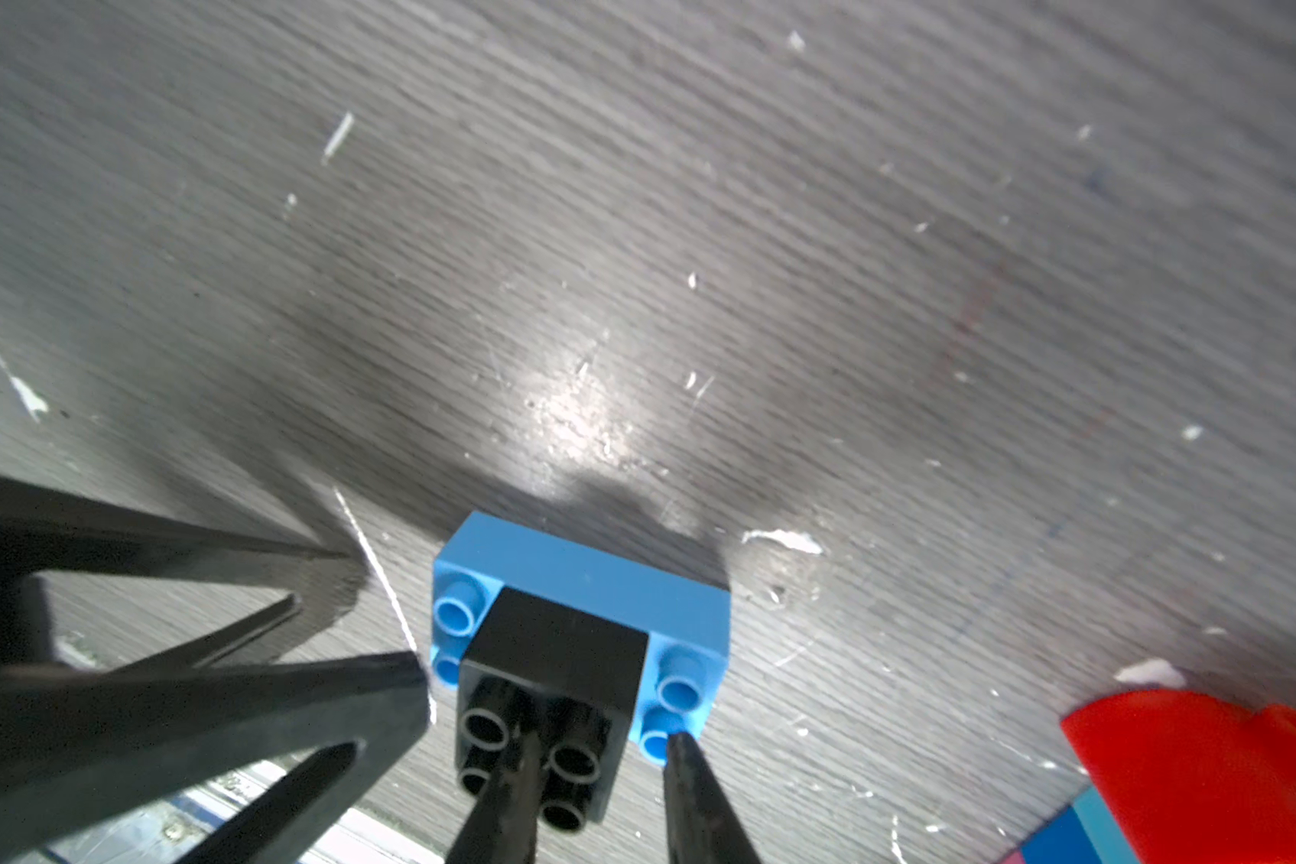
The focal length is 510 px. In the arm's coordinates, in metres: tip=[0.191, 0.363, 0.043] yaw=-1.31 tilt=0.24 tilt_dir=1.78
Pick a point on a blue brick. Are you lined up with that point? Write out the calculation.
Blue brick: at (582, 583)
Going straight down, the gripper lands at: (616, 755)
Gap right in the picture ≈ -0.013 m
Gap up in the picture ≈ 0.019 m
Picture right, in the arm's axes = (cos(yaw), sin(yaw)) = (cos(-1.31), sin(-1.31)) = (0.258, -0.966)
Picture up, in the arm's axes = (-sin(yaw), cos(yaw)) = (0.966, 0.258)
Move = gap right · picture right + gap up · picture up = -0.013 · (0.258, -0.966) + 0.019 · (0.966, 0.258) = (0.015, 0.017) m
Goal = tip + move = (0.191, 0.363) + (0.015, 0.017) = (0.206, 0.380) m
Distance to move = √(0.015² + 0.017²) = 0.023 m
Lined up (within 0.02 m)? 0.023 ≥ 0.02, so no
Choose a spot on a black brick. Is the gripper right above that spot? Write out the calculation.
Black brick: at (557, 659)
Going straight down, the gripper lands at: (616, 755)
Gap right in the picture ≈ -0.011 m
Gap up in the picture ≈ 0.017 m
Picture right, in the arm's axes = (cos(yaw), sin(yaw)) = (cos(-1.31), sin(-1.31)) = (0.258, -0.966)
Picture up, in the arm's axes = (-sin(yaw), cos(yaw)) = (0.966, 0.258)
Move = gap right · picture right + gap up · picture up = -0.011 · (0.258, -0.966) + 0.017 · (0.966, 0.258) = (0.014, 0.015) m
Goal = tip + move = (0.191, 0.363) + (0.014, 0.015) = (0.205, 0.378) m
Distance to move = √(0.014² + 0.015²) = 0.021 m
Lined up (within 0.02 m)? 0.021 ≥ 0.02, so no
